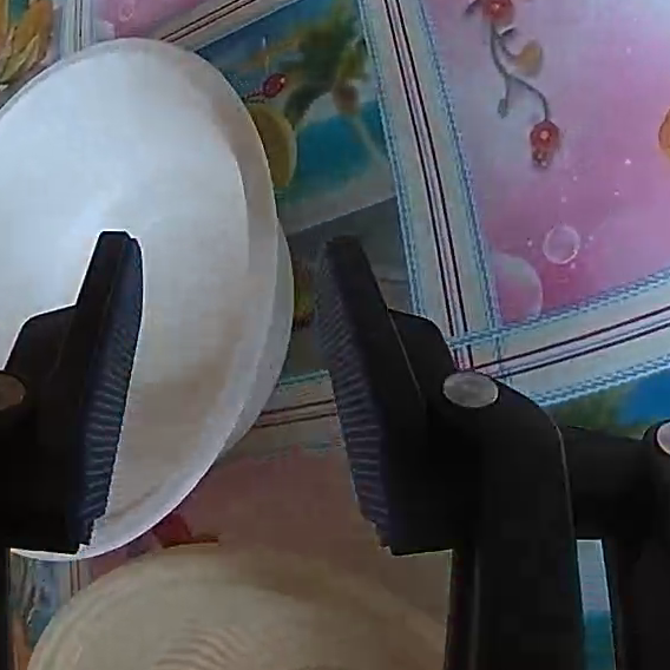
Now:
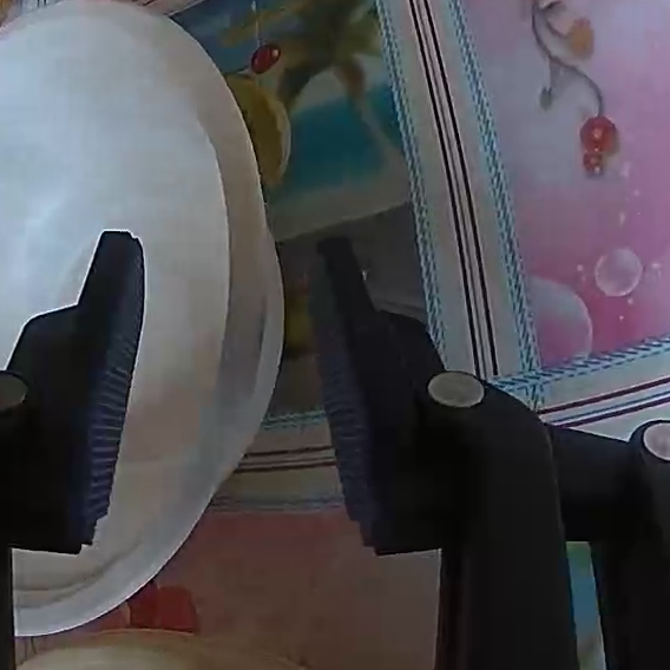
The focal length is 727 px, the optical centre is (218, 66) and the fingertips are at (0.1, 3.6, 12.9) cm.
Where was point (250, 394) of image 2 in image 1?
[264, 363]
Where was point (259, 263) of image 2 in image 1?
[273, 257]
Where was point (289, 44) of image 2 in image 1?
[294, 72]
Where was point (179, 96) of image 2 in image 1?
[206, 122]
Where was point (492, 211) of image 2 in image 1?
[460, 201]
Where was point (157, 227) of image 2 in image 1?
[185, 234]
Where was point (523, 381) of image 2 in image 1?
[488, 336]
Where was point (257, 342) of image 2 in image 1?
[271, 321]
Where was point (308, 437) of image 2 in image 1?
[314, 392]
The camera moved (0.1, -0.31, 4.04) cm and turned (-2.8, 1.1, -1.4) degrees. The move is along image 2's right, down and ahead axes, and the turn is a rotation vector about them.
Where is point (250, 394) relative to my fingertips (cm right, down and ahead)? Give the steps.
Match in image 1: (264, 363)
Lens distortion: too large to triangulate
Depth ≈ 11.1 cm
Right of the camera ≈ 0.5 cm
Down from the camera ≈ 5.4 cm
Offset = (right, down, depth) − fingertips = (0.5, 5.4, 11.1) − (0.1, 3.6, 12.9) = (0.4, 1.8, -1.8) cm
Between the fingers? maybe
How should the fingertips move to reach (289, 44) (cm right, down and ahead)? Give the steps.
Match in image 1: (294, 72)
Lens distortion: small
Corrected for the turn = (294, 72) rotated by (2.8, -1.1, 1.4) degrees = (280, 38)
Disparity in x = 280 − 289 = -9 px, too small to triangulate
Depth ≈ 20.3 cm
Right of the camera = (x − centre x) × depth / focal length = (289 − 218) × 20.3 / 727 = 2.0 cm
Down from the camera = (y − centre y) × depth / focal length = (44 − 66) × 20.3 / 727 = -0.6 cm
Offset = (right, down, depth) − fingertips = (2.0, -0.6, 20.3) − (0.1, 3.6, 12.9) = (1.9, -4.2, 7.4) cm
Between the fingers? no
